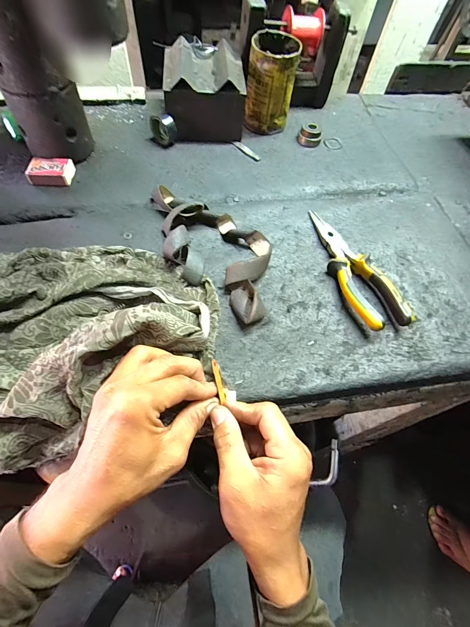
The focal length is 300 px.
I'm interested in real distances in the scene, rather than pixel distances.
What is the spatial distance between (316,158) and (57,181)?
0.40 meters

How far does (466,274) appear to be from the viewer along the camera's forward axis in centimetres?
38.9

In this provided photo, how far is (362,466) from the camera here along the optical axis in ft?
3.39

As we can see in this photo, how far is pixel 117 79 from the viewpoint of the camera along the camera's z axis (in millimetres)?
624

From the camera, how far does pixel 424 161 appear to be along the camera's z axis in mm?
523

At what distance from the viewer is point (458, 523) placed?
1.08m

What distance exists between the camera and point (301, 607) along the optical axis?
21.9 centimetres

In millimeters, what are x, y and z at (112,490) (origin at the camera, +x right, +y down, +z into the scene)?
(-87, 126, 215)

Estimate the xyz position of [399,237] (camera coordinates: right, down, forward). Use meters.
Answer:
(0.230, -0.107, 0.419)

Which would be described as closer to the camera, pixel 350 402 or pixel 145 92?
pixel 350 402

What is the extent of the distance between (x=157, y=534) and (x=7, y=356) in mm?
877

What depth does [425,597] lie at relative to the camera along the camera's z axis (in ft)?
2.90

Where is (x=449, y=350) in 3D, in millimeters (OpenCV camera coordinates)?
(237, 40, 332)

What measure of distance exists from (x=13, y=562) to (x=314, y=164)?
0.57 metres

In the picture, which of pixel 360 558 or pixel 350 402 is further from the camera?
pixel 360 558

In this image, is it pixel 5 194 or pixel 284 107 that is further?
pixel 284 107

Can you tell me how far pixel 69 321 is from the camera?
31.9 cm

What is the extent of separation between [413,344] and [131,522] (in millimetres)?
990

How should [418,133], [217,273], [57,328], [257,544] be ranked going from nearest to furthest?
[257,544] → [57,328] → [217,273] → [418,133]

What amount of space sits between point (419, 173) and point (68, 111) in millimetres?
539

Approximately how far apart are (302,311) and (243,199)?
7.65 inches

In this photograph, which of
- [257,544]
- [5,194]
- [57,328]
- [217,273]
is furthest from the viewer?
[5,194]

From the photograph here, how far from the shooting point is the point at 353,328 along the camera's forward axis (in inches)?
13.70
